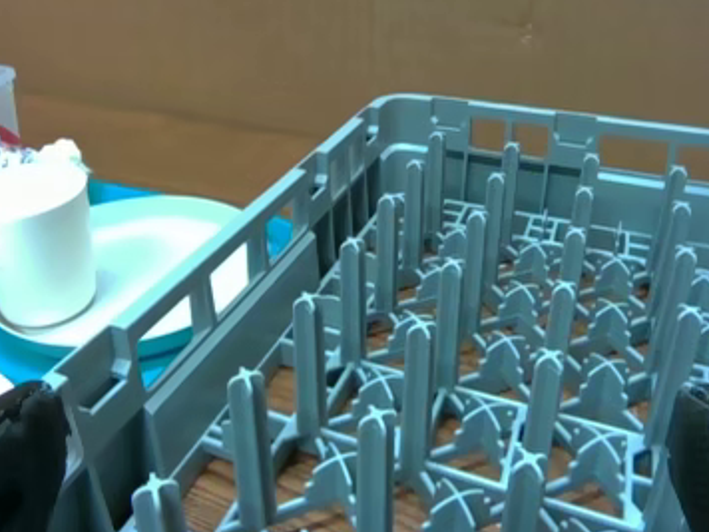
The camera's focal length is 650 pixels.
Side offset from my fingertips to the cup at (20, 206)?
Answer: 7.9 inches left.
I want to know how far the cup at (20, 206) is from the camera.
Answer: 14.6 inches.
